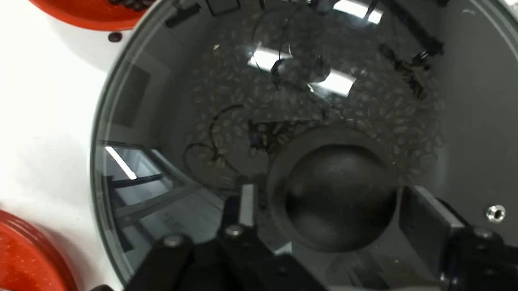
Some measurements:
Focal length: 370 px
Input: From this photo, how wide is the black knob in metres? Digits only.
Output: 0.05
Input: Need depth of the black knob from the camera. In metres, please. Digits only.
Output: 0.16
